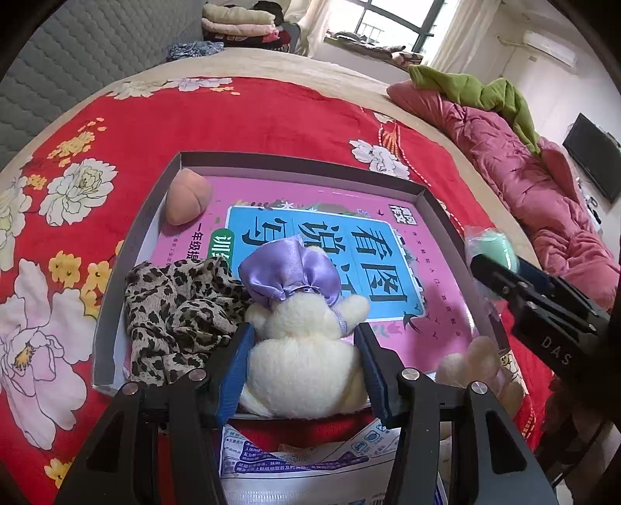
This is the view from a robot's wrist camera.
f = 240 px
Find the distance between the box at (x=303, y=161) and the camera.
The camera is 23.9 cm from the box at (x=303, y=161).
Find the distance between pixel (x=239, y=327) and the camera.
The camera is 11.0 cm from pixel (x=239, y=327).
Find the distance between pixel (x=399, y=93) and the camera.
The camera is 73.8 cm from pixel (x=399, y=93).
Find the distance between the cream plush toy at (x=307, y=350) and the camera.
The camera is 9.9 cm from the cream plush toy at (x=307, y=350).
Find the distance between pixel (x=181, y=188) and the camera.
The camera is 16.2 cm from pixel (x=181, y=188).
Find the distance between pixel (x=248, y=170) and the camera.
The camera is 23.3 cm from pixel (x=248, y=170).
